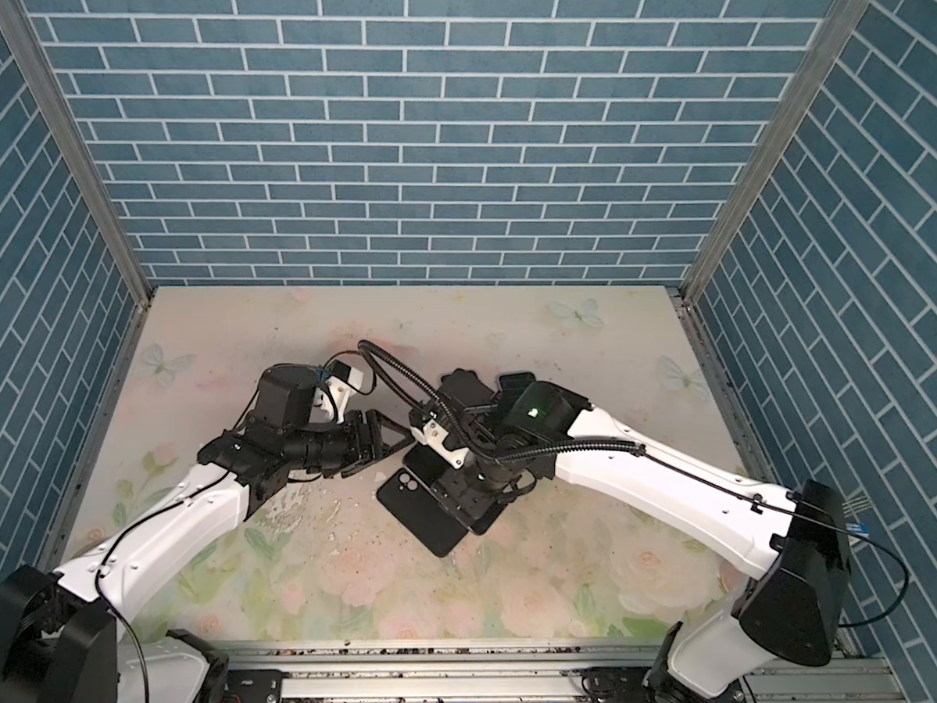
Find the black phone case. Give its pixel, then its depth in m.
(423, 511), 0.926 m
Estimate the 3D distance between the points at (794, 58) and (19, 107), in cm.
120.6
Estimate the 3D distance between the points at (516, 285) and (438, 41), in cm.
53.0
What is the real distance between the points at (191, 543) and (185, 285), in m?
0.851
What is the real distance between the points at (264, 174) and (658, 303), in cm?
85.4
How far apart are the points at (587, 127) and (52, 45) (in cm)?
86.4
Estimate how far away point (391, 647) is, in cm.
82.2
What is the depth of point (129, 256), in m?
1.170
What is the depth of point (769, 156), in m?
1.012
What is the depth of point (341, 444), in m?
0.712
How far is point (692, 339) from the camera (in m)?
1.192
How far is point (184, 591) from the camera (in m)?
0.847
